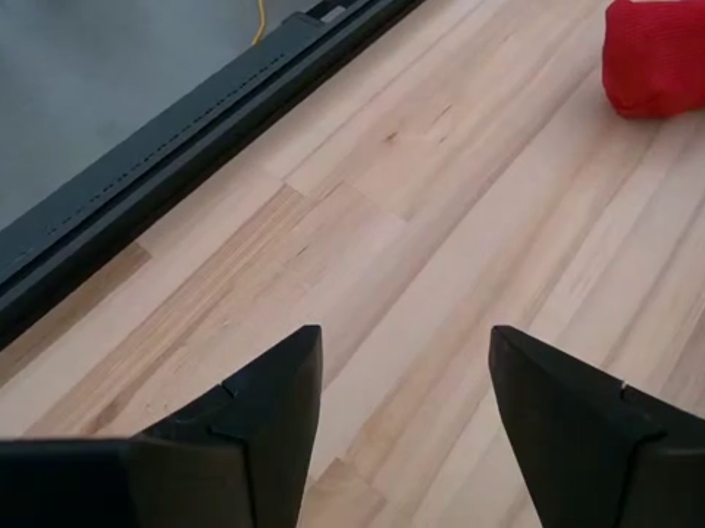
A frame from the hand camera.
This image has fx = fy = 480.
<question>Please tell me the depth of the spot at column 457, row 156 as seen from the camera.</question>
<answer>0.273 metres</answer>
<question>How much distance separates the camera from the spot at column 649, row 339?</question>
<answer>0.210 metres</answer>
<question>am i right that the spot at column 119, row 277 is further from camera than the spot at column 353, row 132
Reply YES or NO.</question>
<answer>NO</answer>
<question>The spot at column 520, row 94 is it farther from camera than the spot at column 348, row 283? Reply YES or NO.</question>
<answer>YES</answer>
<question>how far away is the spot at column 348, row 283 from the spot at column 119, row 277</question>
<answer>0.118 metres</answer>
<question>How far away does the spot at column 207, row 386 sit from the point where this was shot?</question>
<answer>0.213 metres</answer>
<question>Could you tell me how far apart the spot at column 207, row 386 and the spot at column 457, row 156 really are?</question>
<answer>0.181 metres</answer>
